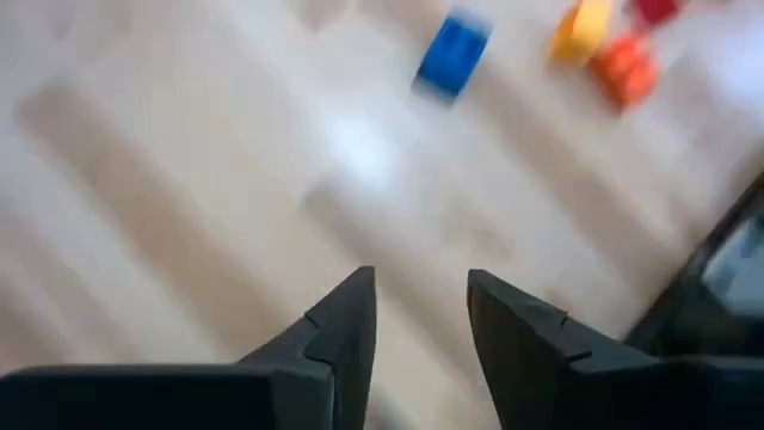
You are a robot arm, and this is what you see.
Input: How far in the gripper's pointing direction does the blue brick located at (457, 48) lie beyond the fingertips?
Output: ~6.8 in
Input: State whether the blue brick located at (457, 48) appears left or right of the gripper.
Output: right
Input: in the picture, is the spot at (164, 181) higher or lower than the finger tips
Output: higher
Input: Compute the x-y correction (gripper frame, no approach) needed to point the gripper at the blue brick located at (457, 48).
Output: right by 1.3 in and up by 2.8 in
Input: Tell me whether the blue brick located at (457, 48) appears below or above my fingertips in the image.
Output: above
